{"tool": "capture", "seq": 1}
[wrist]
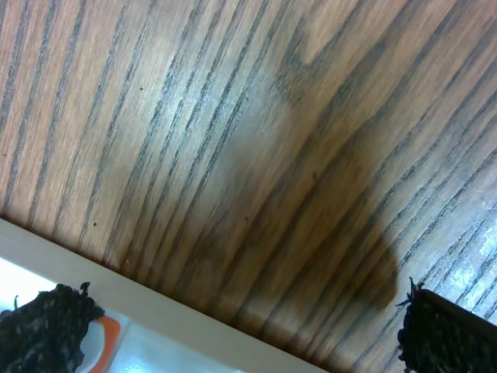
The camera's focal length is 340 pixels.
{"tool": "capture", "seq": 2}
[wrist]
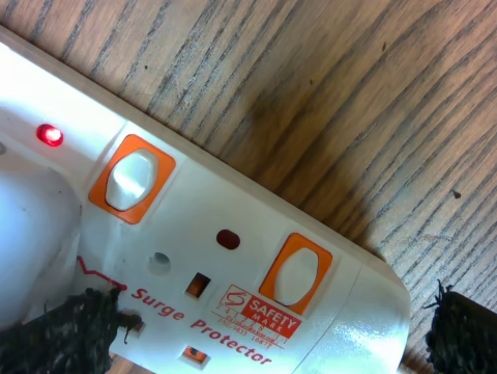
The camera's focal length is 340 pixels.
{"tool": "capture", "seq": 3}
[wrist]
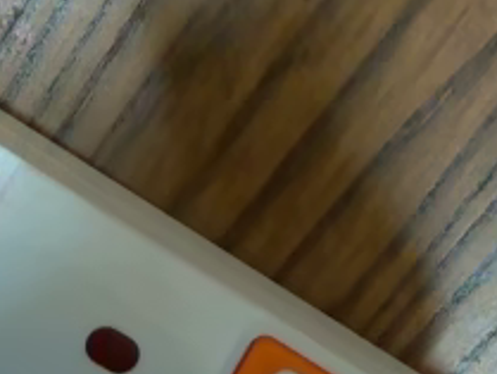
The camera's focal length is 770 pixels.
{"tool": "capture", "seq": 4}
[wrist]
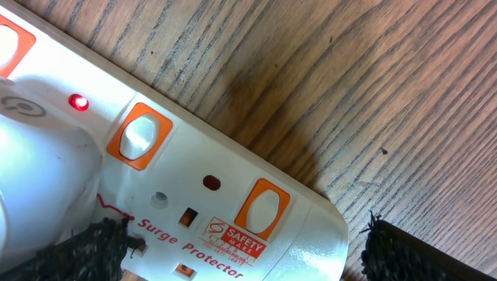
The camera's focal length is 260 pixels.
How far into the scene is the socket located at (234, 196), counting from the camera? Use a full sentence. The camera sees the socket located at (234, 196) at a depth of 101 millimetres.
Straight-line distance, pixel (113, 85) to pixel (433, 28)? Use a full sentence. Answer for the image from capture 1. Pixel (433, 28) lies at a distance from pixel (113, 85) of about 93 millimetres.
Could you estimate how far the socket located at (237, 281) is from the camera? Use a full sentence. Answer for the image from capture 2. The camera is separated from the socket located at (237, 281) by 101 millimetres.
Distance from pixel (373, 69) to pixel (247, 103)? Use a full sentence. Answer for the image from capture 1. The estimated distance from pixel (373, 69) to pixel (247, 103) is 37 millimetres.
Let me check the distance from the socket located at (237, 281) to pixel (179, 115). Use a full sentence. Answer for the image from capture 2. distance from the socket located at (237, 281) to pixel (179, 115) is roughly 57 millimetres
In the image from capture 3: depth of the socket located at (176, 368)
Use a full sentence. The camera sees the socket located at (176, 368) at a depth of 99 millimetres.
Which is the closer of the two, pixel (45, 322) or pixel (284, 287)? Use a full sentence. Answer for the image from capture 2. Between pixel (45, 322) and pixel (284, 287), the one that comes first in depth is pixel (45, 322).
